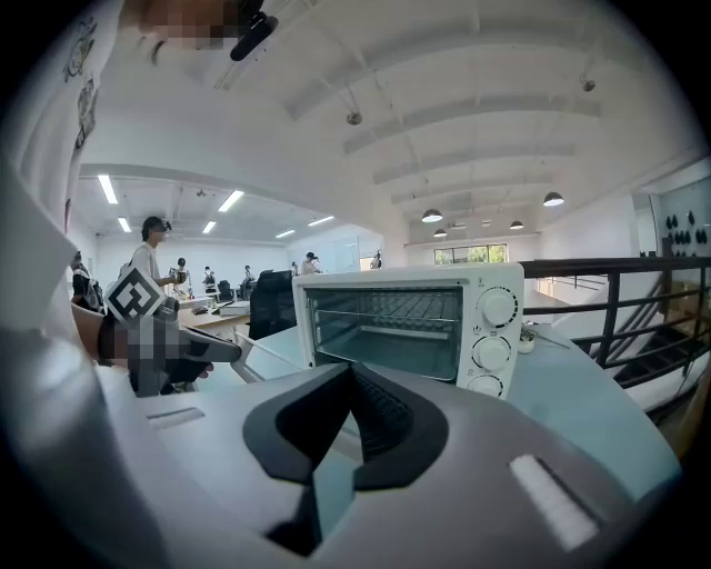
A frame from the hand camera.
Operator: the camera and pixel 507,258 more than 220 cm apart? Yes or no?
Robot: Yes.
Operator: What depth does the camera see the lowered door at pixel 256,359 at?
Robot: 50 cm.
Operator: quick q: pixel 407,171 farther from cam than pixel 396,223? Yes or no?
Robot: No.
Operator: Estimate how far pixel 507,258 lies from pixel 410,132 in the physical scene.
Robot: 477 cm.
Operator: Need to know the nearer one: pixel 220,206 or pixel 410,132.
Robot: Pixel 410,132.
